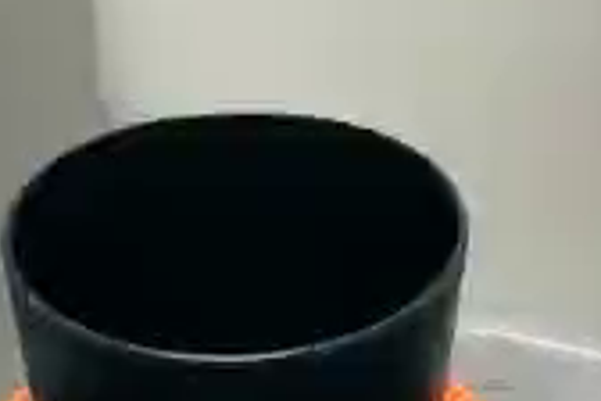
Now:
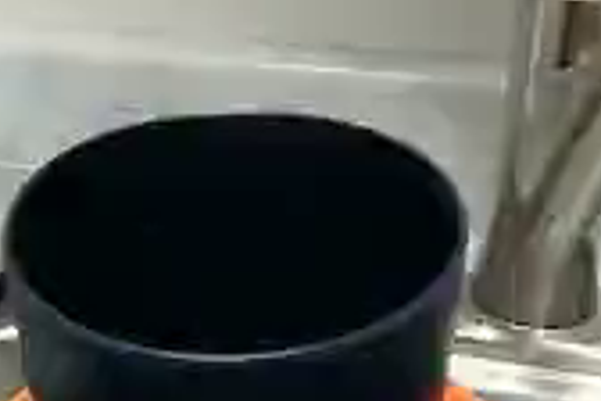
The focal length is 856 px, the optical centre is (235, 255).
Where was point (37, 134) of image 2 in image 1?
hidden
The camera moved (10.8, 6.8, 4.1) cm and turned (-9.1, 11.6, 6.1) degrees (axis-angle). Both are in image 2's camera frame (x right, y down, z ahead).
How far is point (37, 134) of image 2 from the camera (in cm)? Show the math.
In image 1: hidden, so can't triangulate
Estimated depth ≈ 52.3 cm
